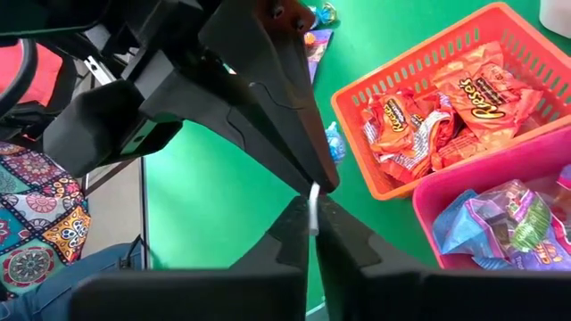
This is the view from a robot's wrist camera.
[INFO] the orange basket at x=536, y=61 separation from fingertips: 21.5 centimetres
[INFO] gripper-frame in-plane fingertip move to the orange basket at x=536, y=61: right: 17.0 centimetres, then up: 4.9 centimetres
